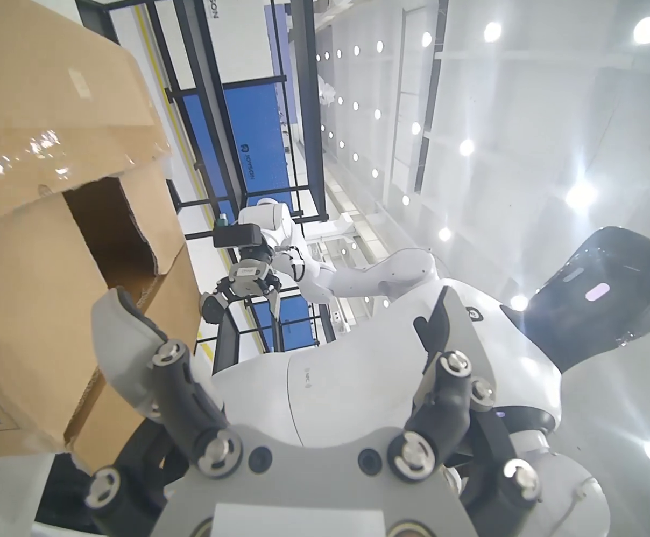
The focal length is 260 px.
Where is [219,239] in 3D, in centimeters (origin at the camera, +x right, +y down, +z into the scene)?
(-15.7, -4.3, 37.8)

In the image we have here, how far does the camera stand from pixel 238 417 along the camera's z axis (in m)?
0.436

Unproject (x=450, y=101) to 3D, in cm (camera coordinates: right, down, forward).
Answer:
(231.5, -308.5, 479.6)

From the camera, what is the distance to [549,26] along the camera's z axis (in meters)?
3.215

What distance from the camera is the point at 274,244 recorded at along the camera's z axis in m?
0.498

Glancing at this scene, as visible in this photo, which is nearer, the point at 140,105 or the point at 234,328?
the point at 140,105

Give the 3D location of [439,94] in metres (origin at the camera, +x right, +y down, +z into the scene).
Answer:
(2.173, -3.300, 4.924)

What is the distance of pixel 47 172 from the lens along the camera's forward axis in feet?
0.413

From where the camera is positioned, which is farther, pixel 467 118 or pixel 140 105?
pixel 467 118

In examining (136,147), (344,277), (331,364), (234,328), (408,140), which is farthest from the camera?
(408,140)

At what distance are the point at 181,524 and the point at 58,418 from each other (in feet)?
0.489

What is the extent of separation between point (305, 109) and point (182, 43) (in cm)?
224.4

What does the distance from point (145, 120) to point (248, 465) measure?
13.69 inches

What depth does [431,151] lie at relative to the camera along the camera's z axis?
5.473 metres

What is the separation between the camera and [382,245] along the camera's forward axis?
253.06 inches

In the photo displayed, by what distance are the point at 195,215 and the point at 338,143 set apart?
18.111 ft

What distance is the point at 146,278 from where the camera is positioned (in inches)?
10.71

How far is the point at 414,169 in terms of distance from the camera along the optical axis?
5787mm

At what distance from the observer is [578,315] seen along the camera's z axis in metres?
0.416

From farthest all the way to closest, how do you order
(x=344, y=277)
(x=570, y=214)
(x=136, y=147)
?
(x=570, y=214) → (x=344, y=277) → (x=136, y=147)

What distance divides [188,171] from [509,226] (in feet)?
16.649

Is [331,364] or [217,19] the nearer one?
[331,364]

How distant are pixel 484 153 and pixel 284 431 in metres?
5.587
